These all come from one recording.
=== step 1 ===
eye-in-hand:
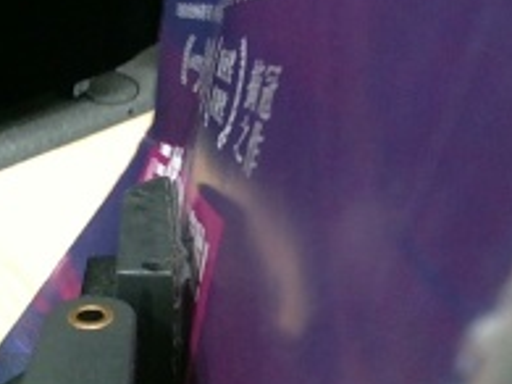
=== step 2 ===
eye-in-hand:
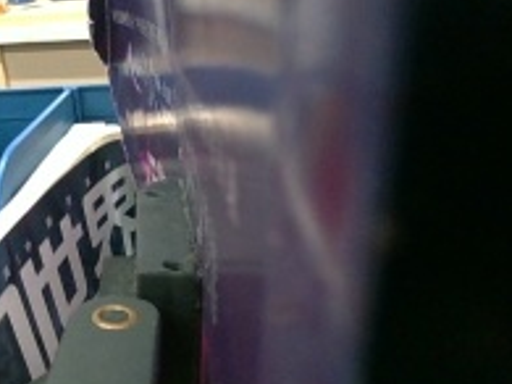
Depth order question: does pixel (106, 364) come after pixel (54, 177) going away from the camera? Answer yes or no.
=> No
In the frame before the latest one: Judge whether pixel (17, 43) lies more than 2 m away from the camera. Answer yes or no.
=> No
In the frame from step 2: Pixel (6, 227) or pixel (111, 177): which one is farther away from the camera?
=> It would be pixel (111, 177).
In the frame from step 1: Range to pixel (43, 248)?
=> About 0.37 m from the camera.
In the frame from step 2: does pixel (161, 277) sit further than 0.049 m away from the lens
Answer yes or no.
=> Yes
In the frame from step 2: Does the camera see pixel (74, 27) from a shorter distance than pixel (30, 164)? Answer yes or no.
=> No
